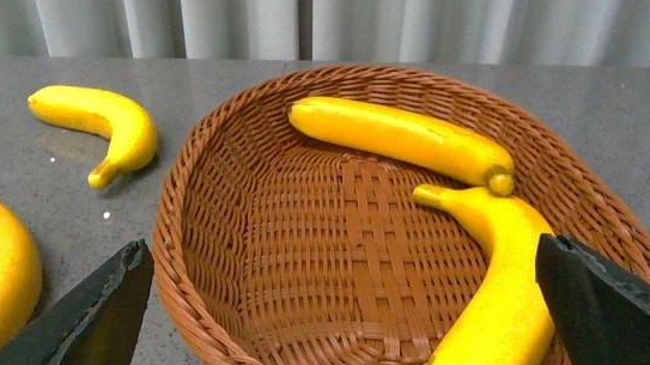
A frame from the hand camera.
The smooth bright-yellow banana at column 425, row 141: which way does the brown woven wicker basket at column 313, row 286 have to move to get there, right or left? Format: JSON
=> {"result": "right"}
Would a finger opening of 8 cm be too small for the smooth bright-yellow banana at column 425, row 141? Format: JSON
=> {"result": false}
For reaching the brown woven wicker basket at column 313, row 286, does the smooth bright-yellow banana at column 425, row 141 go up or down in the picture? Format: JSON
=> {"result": "down"}
